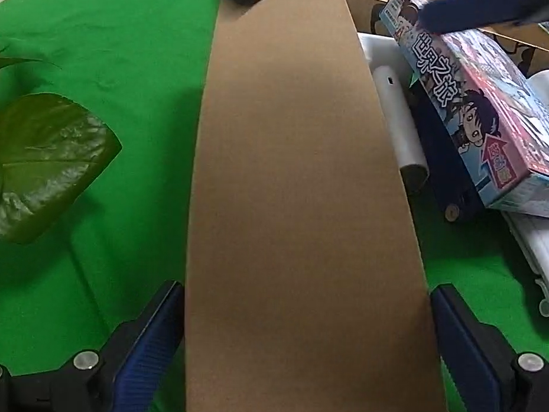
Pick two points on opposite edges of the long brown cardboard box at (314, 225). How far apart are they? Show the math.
Actual size ≈ 7.2 cm
Endpoints: (187, 247), (409, 209)
Apparent size = √((409 − 187)² + (247 − 209)²) = 225 px
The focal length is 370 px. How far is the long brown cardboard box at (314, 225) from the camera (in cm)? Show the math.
Depth = focal length × actual size ÷ apparent size = 370 × 7.2 ÷ 225 = 11.8 cm
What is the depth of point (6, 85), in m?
0.215
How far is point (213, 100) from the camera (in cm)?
13.4
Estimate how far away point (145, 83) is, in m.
0.232
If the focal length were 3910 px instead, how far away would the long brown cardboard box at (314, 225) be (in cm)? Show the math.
Depth = focal length × actual size ÷ apparent size = 3910 × 7.2 ÷ 225 = 125.1 cm
